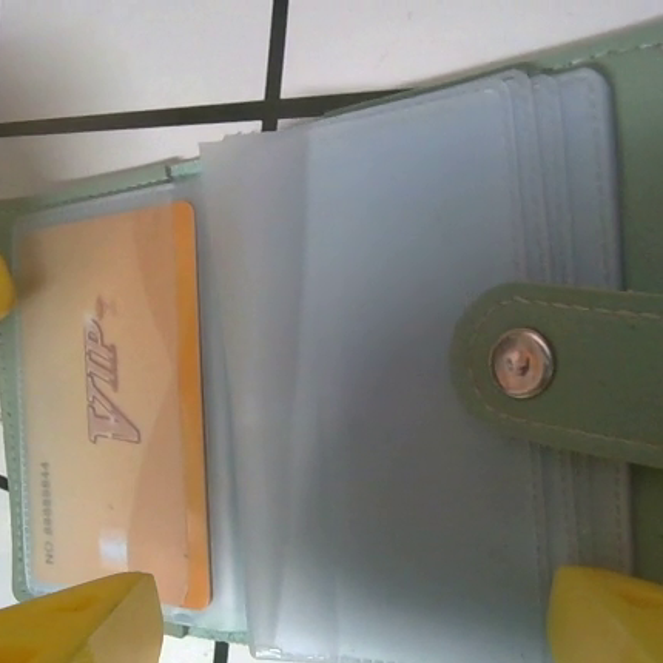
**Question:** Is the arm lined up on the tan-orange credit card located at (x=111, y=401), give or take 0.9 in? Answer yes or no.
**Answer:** no

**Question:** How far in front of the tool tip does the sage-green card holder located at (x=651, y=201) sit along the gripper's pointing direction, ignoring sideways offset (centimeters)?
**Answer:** 2.1 cm

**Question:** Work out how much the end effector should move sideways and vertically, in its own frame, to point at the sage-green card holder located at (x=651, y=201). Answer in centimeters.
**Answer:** right by 4.2 cm, up by 5.6 cm

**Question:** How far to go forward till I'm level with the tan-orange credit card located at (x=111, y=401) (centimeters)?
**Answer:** 5.2 cm

